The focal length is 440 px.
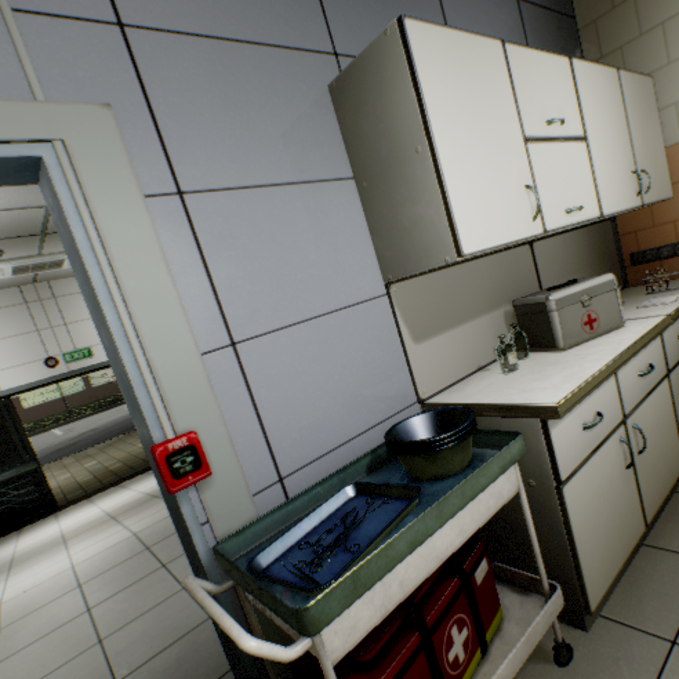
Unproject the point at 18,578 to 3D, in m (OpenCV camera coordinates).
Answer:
(-2.92, 2.21, 4.14)

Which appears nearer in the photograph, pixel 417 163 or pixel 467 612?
pixel 467 612

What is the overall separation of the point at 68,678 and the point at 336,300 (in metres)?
2.50

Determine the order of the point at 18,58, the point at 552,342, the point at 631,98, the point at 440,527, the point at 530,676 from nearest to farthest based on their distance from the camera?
the point at 440,527 < the point at 18,58 < the point at 530,676 < the point at 552,342 < the point at 631,98

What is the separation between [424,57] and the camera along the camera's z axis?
5.02 feet

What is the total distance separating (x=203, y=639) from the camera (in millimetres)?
2297

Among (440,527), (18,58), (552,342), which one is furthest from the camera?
(552,342)

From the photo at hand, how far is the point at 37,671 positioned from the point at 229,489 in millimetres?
2235

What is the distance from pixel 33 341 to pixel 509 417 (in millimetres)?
8801

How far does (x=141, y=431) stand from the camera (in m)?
1.41

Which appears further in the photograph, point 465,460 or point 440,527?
point 465,460

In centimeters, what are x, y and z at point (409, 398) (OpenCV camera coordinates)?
(31, 26, 190)

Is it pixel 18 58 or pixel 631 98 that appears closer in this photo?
pixel 18 58

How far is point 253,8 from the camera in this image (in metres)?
1.67

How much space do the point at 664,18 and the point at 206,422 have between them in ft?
12.2

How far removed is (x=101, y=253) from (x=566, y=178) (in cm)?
195

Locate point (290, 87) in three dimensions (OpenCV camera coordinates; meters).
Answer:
(-0.17, -0.93, 1.72)

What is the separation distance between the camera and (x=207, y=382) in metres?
1.39

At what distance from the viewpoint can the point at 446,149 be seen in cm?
155

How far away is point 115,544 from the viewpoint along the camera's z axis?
13.1ft

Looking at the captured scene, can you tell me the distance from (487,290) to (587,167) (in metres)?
0.77

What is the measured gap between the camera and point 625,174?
2.47 m

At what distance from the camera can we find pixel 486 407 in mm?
1639
